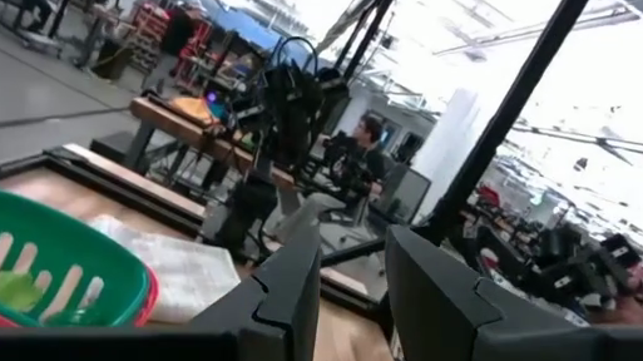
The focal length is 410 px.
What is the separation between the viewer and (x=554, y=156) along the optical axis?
4593 millimetres

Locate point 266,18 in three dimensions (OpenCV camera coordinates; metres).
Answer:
(-0.697, -2.052, 5.095)

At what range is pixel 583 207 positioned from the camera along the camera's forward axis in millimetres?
4511

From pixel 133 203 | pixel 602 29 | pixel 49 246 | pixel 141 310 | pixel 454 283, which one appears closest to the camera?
pixel 454 283

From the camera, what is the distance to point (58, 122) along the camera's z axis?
3.428 meters

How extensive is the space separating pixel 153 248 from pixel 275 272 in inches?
24.25

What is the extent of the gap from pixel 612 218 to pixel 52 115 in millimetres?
5686

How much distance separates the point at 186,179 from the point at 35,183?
2260mm

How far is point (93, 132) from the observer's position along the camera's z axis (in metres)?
3.620

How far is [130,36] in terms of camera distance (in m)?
5.125

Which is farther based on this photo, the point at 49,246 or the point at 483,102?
the point at 483,102

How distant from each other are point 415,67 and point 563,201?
93.36 inches

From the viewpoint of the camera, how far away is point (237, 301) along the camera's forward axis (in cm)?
6.5

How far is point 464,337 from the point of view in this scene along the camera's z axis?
0.205 feet

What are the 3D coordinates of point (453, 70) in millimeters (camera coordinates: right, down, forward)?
(1684, -1404, 5160)

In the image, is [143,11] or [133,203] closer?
[133,203]

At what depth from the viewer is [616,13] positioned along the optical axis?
339.6 centimetres

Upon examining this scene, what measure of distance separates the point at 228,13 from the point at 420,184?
331.8cm

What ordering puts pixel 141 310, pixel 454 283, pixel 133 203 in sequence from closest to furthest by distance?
1. pixel 454 283
2. pixel 141 310
3. pixel 133 203

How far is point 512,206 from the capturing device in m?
4.696

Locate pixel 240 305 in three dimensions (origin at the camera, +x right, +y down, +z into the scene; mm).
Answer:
(-13, 20, 64)

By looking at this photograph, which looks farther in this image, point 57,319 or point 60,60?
point 60,60

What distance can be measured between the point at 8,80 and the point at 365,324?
14.075 ft
